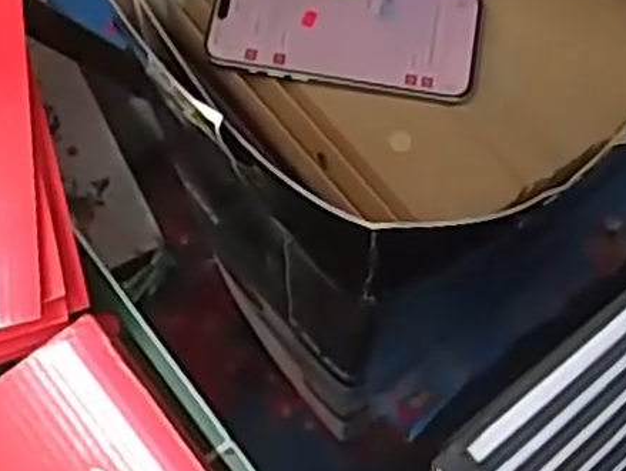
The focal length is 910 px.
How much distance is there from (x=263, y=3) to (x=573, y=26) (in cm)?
18.9

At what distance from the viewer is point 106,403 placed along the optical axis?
37.1 cm

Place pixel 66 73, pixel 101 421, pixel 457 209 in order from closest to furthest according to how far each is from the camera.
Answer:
1. pixel 101 421
2. pixel 457 209
3. pixel 66 73

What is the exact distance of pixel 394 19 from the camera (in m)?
0.533

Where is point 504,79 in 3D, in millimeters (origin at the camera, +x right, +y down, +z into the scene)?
(115, -94, 542)

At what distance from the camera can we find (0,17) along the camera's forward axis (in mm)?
442

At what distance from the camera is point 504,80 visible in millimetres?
542

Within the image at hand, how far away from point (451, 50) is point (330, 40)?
0.232 ft

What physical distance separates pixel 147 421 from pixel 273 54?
0.238 metres

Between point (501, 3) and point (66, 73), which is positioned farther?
point (66, 73)

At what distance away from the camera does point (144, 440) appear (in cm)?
37.2

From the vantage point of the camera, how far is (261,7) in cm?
53.4

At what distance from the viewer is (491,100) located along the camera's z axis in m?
0.535

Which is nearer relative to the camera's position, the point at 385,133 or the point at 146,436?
the point at 146,436

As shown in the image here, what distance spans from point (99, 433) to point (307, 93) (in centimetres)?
24.4

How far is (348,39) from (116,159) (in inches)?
25.04

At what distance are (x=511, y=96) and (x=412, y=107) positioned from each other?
0.062m

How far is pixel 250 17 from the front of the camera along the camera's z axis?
0.532 meters

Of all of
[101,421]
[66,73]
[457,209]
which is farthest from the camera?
[66,73]

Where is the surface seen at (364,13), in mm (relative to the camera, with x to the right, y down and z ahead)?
(30, -131, 533)

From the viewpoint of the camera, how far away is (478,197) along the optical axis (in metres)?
0.512

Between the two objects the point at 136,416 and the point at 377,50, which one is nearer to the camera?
the point at 136,416

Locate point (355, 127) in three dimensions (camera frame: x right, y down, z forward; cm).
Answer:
(2.5, -6.2, 52.2)
